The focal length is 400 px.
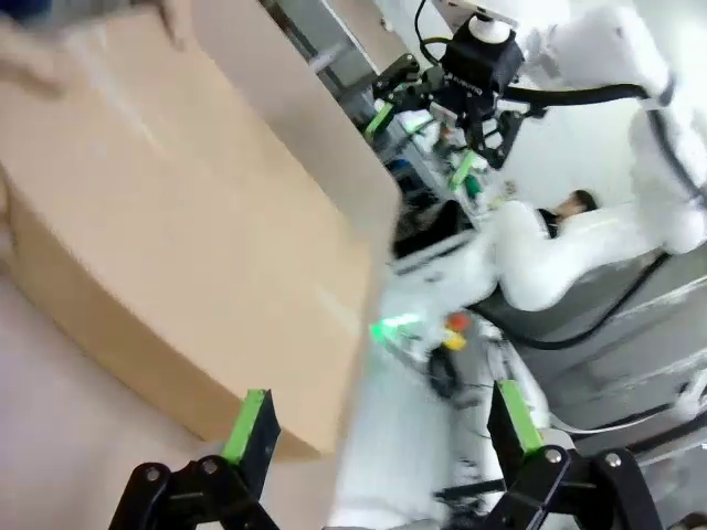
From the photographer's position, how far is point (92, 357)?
0.253 meters

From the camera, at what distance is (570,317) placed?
10.969 ft

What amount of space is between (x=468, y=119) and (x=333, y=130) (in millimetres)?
452

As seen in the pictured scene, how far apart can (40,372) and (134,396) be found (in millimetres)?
80

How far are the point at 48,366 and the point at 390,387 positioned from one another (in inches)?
26.17

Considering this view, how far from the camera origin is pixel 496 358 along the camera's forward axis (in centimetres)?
114.4

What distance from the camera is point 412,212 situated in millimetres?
1864

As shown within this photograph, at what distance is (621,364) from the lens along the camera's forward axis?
2859 millimetres

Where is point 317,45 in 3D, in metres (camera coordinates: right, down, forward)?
(-0.302, -1.643, 2.400)

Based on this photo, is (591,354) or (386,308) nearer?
(386,308)

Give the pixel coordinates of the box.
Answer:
[189,244]

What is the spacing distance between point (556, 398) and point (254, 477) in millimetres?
3724

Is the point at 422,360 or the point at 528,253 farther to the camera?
the point at 422,360

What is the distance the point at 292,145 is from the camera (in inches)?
23.27

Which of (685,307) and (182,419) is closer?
(182,419)

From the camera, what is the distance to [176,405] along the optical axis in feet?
0.881

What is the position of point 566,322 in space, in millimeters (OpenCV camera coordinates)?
(1889, 352, 3352)

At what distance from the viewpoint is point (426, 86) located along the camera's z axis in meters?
0.346
